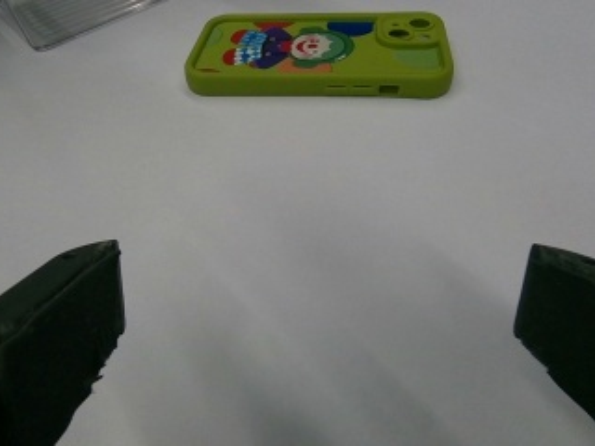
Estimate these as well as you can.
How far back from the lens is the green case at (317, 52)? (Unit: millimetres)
238
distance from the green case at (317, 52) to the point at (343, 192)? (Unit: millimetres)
102
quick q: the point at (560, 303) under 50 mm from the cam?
no
